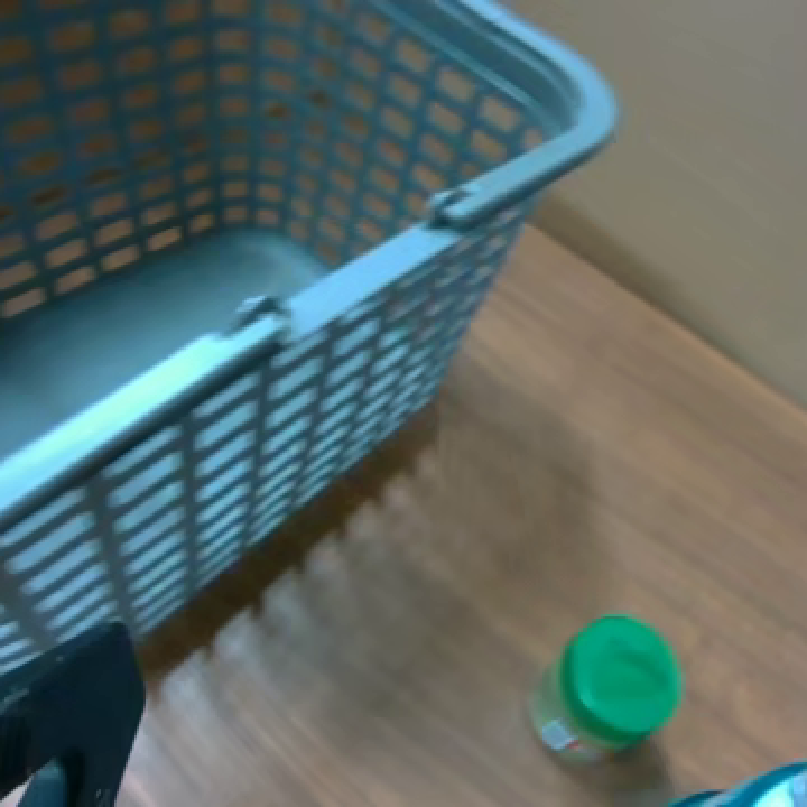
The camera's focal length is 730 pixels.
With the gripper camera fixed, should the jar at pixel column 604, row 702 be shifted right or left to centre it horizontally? Left
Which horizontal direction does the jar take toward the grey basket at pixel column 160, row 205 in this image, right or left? Left
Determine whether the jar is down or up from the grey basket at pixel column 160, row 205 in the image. Down
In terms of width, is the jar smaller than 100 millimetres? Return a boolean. True
